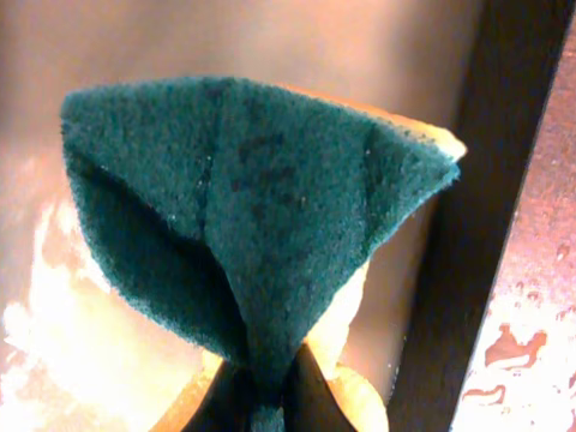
**Question:** Next, the distance between pixel <125, 379> and pixel <173, 364>. Use centimetres.
**Answer:** 2.1 centimeters.

**Question:** Let me know the depth of pixel <448, 237>. Use centimetres.
**Answer:** 13.4 centimeters.

**Question:** Could you estimate how far pixel <303, 411> is from the camera, in centimetres?
**Answer:** 6.2 centimeters.

**Question:** Which is the far one, pixel <467, 381> or pixel <417, 342>?
**Answer:** Pixel <417, 342>.

**Question:** Taking 20 centimeters as the threshold, is pixel <96, 305> beyond it from the camera?
**Answer:** Nope.

**Question:** From the camera, how far is pixel <125, 379>, in centimetres?
**Answer:** 15.5 centimeters.

**Question:** Please report the distance between the lens and pixel <173, 364>. Use centimetres.
**Answer:** 15.5 centimeters.

